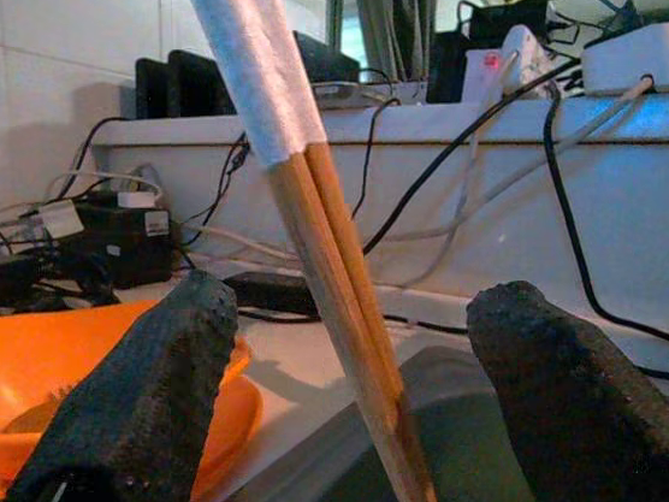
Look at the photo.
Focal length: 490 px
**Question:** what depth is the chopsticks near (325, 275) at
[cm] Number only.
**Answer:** 8.3

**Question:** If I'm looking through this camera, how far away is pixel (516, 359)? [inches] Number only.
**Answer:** 3.4

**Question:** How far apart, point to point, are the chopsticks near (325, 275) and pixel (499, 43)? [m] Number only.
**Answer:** 0.510

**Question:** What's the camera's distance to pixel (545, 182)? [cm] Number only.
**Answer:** 44.6

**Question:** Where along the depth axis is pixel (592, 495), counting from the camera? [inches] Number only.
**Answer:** 2.7

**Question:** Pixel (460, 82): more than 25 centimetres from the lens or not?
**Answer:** Yes

